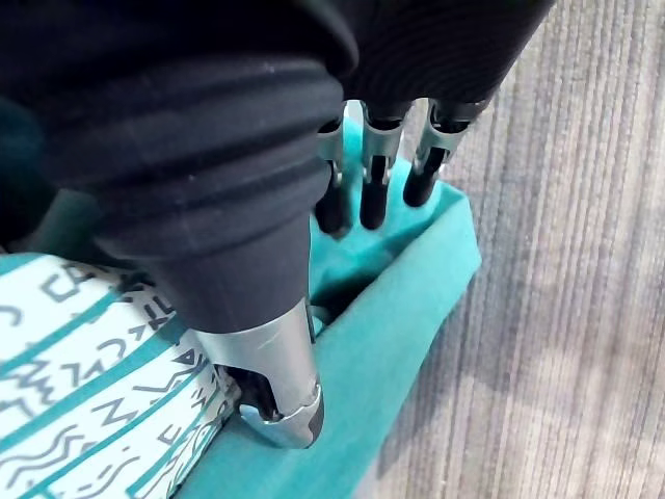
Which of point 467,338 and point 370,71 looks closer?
point 370,71

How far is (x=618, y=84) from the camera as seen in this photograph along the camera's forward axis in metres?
0.252

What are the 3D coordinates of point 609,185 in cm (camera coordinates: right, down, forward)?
(24.0, -6.2, 26.2)

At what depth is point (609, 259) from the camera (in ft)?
0.873

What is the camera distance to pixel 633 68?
246mm

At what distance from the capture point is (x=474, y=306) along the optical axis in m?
0.305

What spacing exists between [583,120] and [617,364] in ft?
0.700

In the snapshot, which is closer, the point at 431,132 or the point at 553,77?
the point at 431,132

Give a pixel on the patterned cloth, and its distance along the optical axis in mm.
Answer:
[84, 386], 52 mm

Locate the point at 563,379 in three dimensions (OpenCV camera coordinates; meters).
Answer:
(0.218, 0.111, 0.285)

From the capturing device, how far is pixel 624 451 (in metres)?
0.271

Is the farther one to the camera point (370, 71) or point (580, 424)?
point (580, 424)

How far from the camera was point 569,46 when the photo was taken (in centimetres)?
25.9

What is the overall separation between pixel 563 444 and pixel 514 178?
0.827ft

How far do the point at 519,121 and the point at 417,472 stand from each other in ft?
1.201

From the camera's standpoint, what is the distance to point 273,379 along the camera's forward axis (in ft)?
0.199

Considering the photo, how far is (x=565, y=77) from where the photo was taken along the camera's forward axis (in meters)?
0.263

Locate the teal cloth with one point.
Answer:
(404, 321)

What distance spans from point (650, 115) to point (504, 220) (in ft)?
0.441
